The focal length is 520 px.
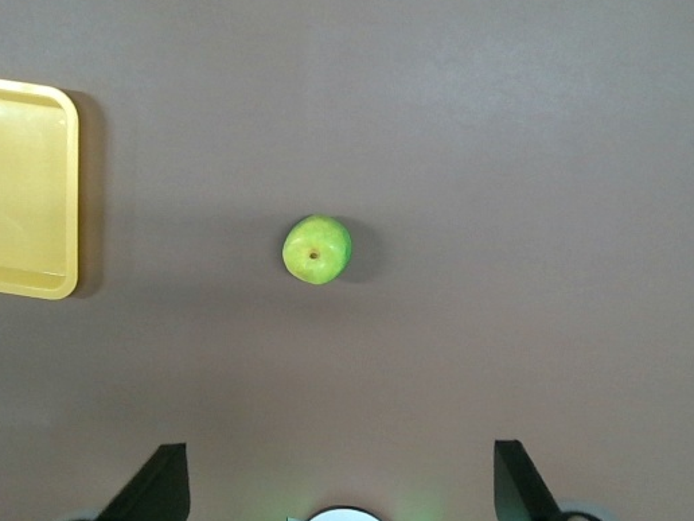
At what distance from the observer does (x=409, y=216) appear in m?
0.641

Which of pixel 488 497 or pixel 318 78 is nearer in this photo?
pixel 318 78

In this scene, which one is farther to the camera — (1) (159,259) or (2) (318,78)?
(1) (159,259)

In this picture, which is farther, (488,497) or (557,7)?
(488,497)

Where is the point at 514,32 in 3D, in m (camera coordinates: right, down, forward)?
(0.190, -0.258, 0.579)

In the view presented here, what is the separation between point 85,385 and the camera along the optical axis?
2.447ft

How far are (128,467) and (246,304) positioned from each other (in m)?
0.317

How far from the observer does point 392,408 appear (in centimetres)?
70.3

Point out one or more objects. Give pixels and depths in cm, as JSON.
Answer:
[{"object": "apple", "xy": [316, 251], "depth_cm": 60.1}]

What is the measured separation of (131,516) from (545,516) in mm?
92

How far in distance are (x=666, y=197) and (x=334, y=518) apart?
611 millimetres

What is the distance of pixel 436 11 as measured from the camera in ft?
1.914

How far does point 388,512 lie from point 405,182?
1.539ft

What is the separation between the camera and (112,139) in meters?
0.660

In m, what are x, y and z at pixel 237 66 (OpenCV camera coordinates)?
(-0.129, -0.230, 0.623)

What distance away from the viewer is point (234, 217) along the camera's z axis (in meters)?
0.666

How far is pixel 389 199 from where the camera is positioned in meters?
0.640

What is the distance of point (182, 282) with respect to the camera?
0.694m
